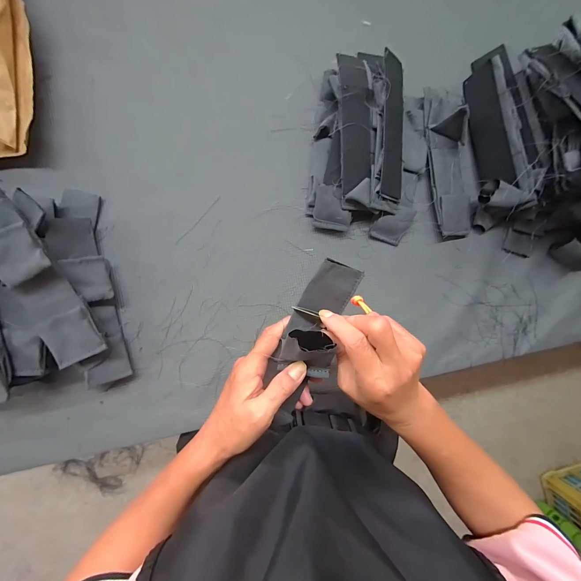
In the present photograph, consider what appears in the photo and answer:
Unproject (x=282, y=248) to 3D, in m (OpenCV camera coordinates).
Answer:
(-0.011, -0.057, 0.363)

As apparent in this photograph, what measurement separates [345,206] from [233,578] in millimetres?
341

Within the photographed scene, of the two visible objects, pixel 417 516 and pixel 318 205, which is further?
pixel 318 205

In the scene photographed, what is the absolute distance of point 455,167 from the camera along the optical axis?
37.4 centimetres

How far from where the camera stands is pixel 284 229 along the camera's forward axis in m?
0.359

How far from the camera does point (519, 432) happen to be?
4.144ft

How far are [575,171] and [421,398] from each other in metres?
0.301

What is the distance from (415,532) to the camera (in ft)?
0.607

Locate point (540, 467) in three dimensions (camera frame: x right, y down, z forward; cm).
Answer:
(118.3, 83.8, 127.2)

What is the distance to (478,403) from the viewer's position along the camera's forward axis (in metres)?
1.232

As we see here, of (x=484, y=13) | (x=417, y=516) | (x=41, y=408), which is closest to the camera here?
(x=417, y=516)

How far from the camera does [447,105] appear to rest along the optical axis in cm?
37.3

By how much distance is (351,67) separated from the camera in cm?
34.4

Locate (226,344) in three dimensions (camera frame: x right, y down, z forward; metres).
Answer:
(-0.084, 0.071, 0.355)

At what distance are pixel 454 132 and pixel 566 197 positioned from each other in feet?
0.532

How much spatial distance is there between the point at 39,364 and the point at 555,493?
188.3 cm

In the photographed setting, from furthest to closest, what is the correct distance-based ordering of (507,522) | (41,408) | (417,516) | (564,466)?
(564,466)
(41,408)
(507,522)
(417,516)

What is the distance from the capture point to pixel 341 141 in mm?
334

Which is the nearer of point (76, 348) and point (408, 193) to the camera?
point (76, 348)

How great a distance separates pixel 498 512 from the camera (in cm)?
24.7

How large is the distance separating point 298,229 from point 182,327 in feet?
0.653

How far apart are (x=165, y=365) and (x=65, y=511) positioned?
5.075 feet
